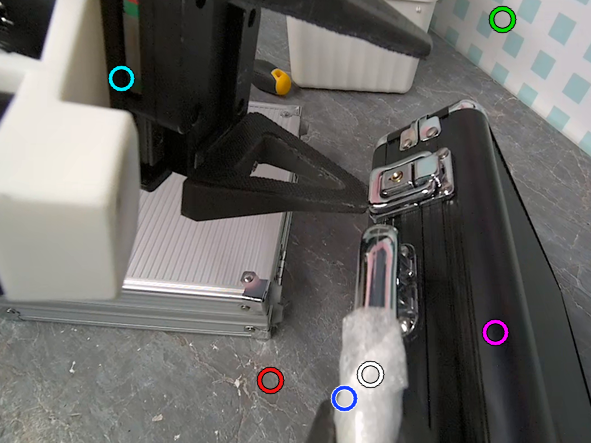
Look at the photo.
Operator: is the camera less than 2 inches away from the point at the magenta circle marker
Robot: no
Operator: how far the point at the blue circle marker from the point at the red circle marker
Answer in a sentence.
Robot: The 3D distance between the point at the blue circle marker and the point at the red circle marker comes to 9.0 inches.
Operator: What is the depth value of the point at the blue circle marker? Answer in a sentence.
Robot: The point at the blue circle marker has a depth from the camera of 3.0 inches.
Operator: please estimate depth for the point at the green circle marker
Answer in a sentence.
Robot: The point at the green circle marker sits 20.8 inches from the camera.
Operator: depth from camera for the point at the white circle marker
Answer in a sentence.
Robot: From the viewpoint of this photo, the point at the white circle marker is 3.0 inches away.
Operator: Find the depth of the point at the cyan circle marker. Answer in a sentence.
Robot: Looking through the camera, the point at the cyan circle marker is about 5.2 inches away.
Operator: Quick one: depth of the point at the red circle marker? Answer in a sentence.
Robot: From the lens, the point at the red circle marker is about 11.4 inches away.
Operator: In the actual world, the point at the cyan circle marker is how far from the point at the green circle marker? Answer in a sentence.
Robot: The actual distance between the point at the cyan circle marker and the point at the green circle marker is close to 23.6 inches.
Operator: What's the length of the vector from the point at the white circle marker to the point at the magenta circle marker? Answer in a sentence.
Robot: Measured in 3D, the distance from the point at the white circle marker to the point at the magenta circle marker is 2.0 inches.
